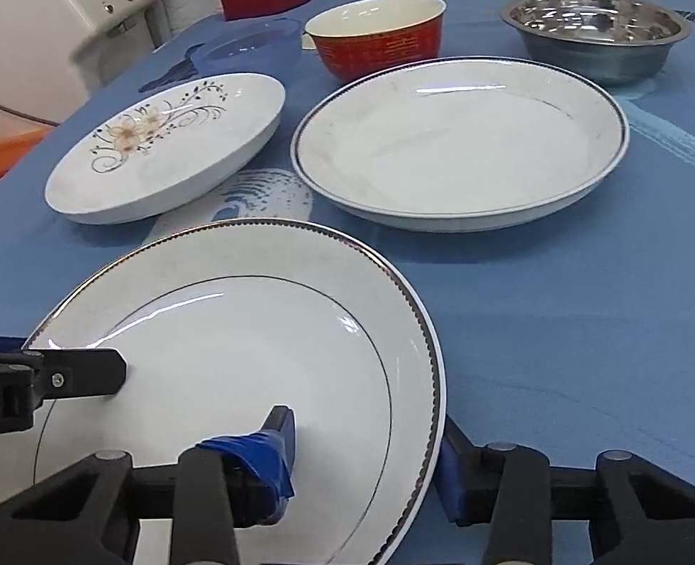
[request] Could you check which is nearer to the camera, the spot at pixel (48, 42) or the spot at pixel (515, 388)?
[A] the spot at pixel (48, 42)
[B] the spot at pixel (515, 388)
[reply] B
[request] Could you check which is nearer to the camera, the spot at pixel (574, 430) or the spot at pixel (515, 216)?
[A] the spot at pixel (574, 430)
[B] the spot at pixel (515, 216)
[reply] A
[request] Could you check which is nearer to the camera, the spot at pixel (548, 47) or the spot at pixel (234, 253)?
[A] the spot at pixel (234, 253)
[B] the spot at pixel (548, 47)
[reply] A
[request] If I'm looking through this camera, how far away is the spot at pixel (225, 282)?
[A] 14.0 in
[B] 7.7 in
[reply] B
